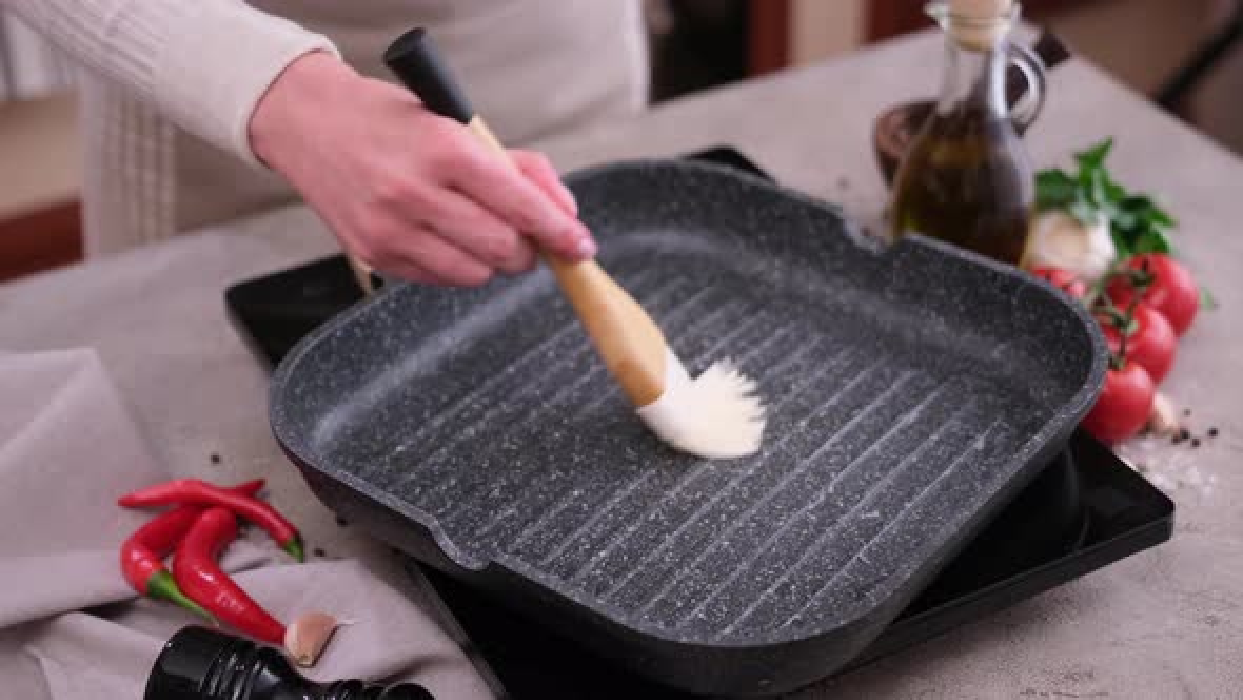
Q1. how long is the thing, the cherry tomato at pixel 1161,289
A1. 3 cm

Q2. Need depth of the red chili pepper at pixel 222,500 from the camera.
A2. 78 cm

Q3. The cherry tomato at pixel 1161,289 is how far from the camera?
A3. 83 cm

